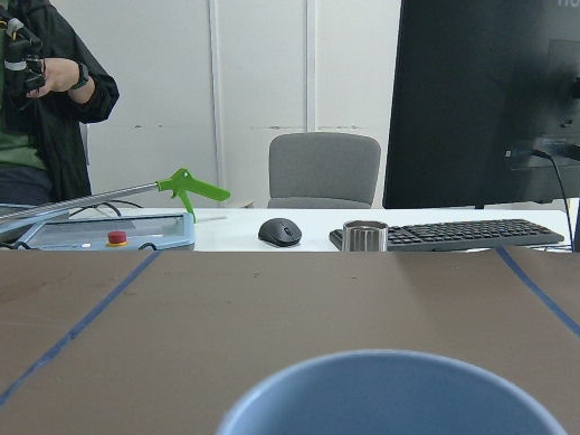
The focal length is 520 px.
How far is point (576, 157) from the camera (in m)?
0.721
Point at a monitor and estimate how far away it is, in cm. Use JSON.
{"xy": [493, 73], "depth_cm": 64.5}
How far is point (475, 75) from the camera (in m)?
0.639
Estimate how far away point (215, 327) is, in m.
0.413
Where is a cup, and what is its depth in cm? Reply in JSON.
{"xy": [363, 235], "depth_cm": 64.0}
